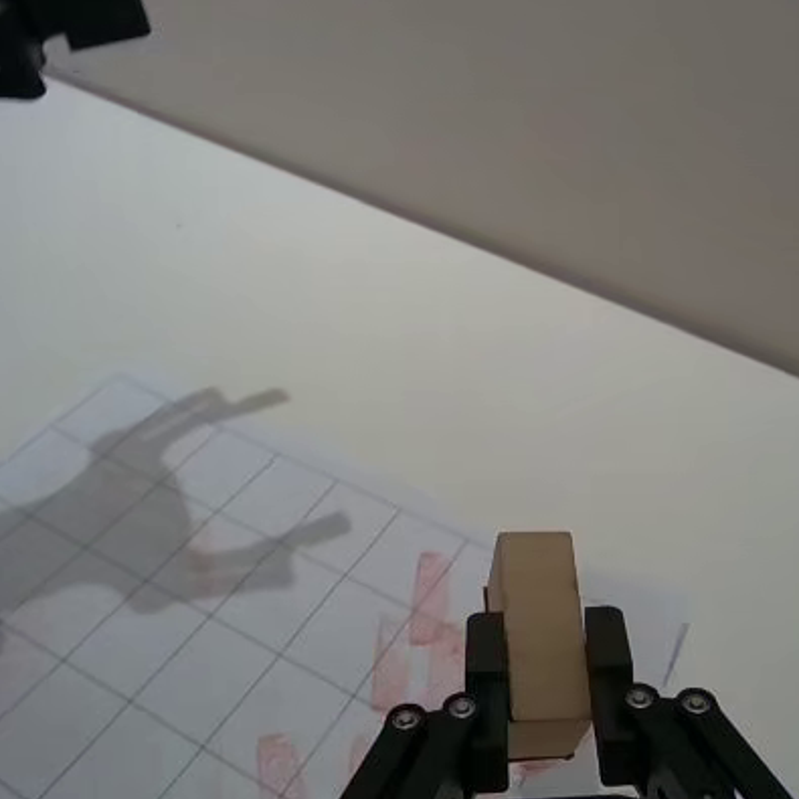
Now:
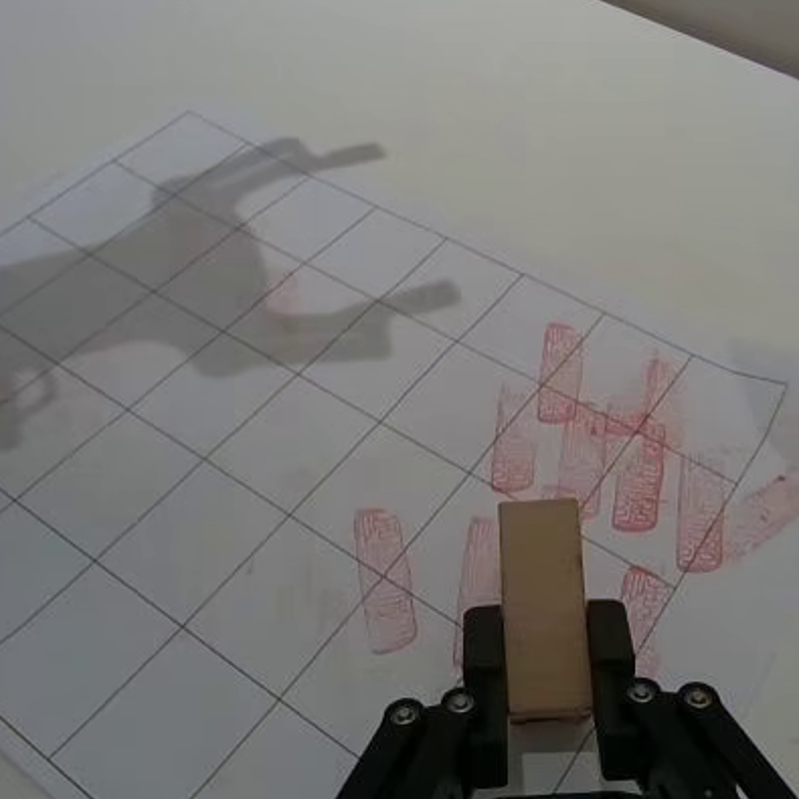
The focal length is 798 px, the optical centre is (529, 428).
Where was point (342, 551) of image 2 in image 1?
[248, 776]
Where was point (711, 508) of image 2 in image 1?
hidden
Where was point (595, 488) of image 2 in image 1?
hidden
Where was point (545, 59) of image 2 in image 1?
[419, 309]
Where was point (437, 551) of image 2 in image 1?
[328, 770]
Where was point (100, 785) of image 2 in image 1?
out of view
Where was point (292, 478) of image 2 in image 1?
[205, 712]
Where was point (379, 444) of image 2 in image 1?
[279, 675]
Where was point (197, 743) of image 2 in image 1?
out of view
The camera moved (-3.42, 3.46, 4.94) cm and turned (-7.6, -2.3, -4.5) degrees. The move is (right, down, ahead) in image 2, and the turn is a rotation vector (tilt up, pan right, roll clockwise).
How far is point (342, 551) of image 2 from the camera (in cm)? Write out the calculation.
In image 1: (248, 776)
Lens distortion: small
Corrected for the turn = (248, 776) rotated by (7.6, 2.3, 4.5) degrees = (274, 633)
Parallax in y = 633 − 551 = 82 px
Pixels from centre = 633 − 428 = 205 px
Depth = (focal length × move down − pixels from centre × move ahead) ÷ parallax = (798 × 3.46 − 205 × 4.94) ÷ 82 = (2761.08 − 1012.7) ÷ 82 = 1748.38 ÷ 82 = 21.3 cm
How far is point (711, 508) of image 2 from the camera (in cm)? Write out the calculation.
In image 1: hidden, so can't triangulate
Estimated depth ≈ 20.5 cm
